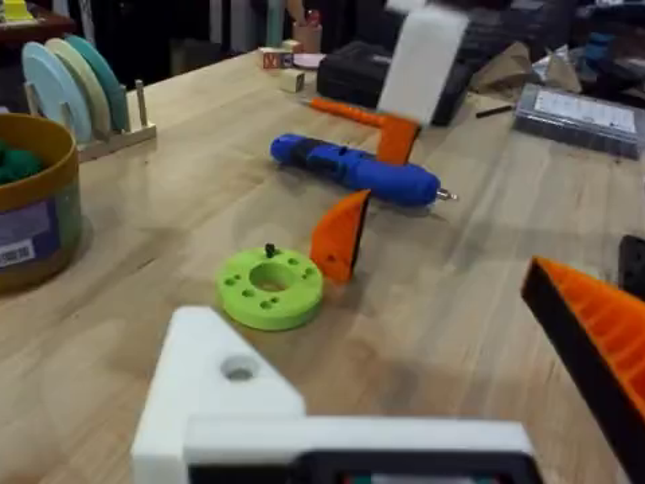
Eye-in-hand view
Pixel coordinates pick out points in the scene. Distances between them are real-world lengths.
**Distance, the spot at (354, 270) to the spot at (15, 437)?**
28.9 cm.

**Which one is more distant from the lens: the spot at (362, 374) or the spot at (116, 264)?**
The spot at (116, 264).

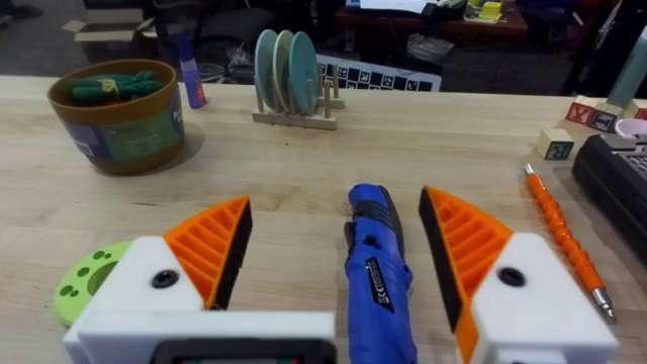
**Distance, the spot at (78, 284) to the spot at (122, 182)?**
16.4 cm.

**Which one is more distant from the lens: the spot at (278, 287) or the spot at (571, 36)?**
The spot at (571, 36).

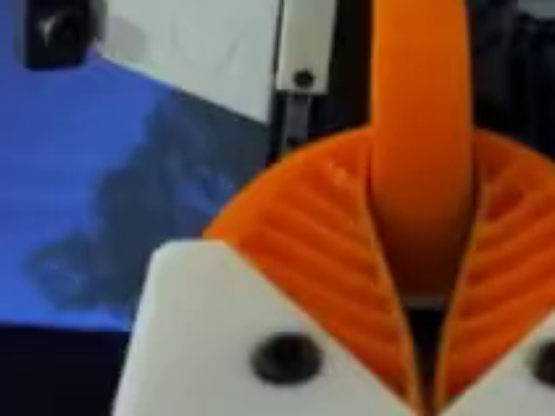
**Distance, the spot at (111, 130) to the spot at (456, 172)?**
272.3 cm.

**Which one is more distant from the lens: the spot at (80, 285) or the spot at (432, 211)?**
The spot at (80, 285).

